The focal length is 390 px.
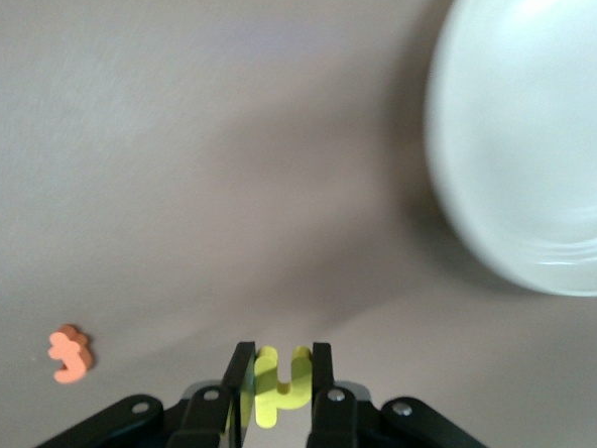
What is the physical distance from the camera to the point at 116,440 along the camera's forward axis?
0.326 ft

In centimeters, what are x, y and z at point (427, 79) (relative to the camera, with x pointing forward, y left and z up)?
(19.0, -6.3, 7.1)

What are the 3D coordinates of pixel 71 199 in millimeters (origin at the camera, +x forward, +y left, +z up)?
(196, 113, 12)

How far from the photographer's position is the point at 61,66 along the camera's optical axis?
0.178 m

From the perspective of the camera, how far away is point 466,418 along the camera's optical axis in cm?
25.5

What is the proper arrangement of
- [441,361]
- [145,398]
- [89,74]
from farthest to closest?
[441,361], [89,74], [145,398]

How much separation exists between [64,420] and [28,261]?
10.0cm

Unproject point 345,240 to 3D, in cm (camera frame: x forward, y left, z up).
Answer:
(21.1, -2.6, -0.9)

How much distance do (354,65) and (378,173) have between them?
54mm

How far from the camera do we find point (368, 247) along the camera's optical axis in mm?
213

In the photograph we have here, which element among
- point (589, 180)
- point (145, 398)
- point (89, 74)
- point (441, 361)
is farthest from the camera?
point (441, 361)

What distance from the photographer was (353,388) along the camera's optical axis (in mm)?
207

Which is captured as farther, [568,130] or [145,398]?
[568,130]

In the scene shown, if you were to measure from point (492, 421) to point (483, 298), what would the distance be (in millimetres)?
96

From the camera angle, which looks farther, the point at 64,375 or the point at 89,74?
the point at 64,375

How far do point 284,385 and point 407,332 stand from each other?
0.105 meters

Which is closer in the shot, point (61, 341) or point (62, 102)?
point (62, 102)

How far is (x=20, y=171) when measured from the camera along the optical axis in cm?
19.0

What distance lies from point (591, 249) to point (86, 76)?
0.906 feet

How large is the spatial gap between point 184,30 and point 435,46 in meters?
0.118

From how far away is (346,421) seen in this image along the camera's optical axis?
0.105 meters

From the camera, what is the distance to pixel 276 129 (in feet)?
0.632

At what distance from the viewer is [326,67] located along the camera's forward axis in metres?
0.186
